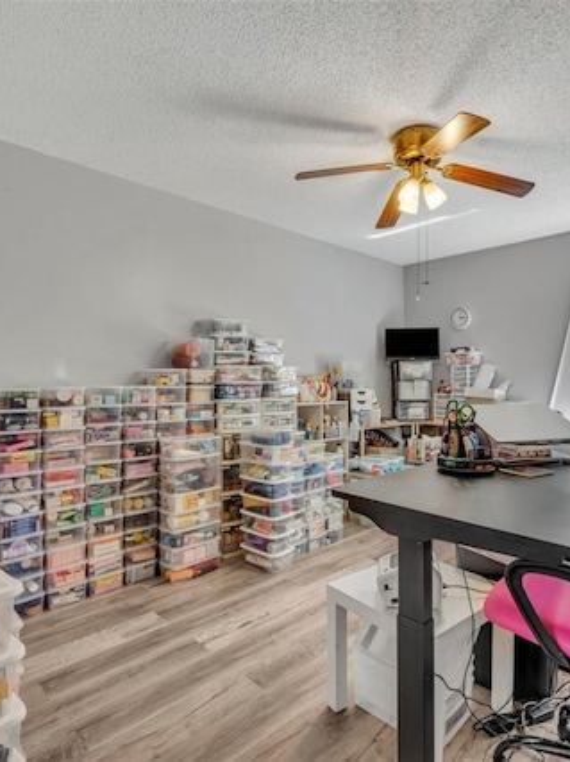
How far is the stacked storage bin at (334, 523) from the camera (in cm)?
376.0
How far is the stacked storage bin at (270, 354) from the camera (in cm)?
378.3
